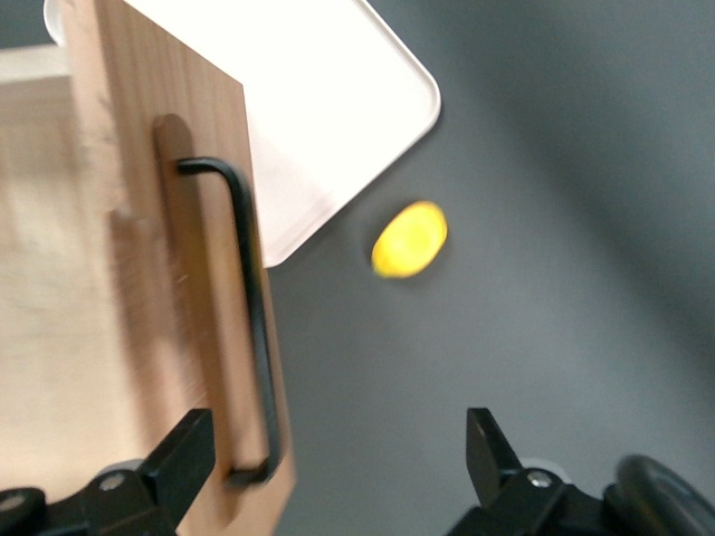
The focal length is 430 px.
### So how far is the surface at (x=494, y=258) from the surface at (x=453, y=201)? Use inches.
2.9 inches

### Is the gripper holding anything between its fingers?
No, the gripper's fingers are open and there is nothing held between them.

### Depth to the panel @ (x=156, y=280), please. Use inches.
6.7 inches

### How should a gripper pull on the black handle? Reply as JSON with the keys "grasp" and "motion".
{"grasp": "close the fingers around the middle of the bar", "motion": "pull slowly and straight away from the wooden front"}

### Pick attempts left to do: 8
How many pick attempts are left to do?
There are 8 pick attempts left to do.

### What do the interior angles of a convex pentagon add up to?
The interior angles of a convex pentagon add up to 540 degrees.

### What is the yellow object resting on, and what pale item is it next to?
The yellow object is on a plain grey surface, next to a white flat item with rounded corners.

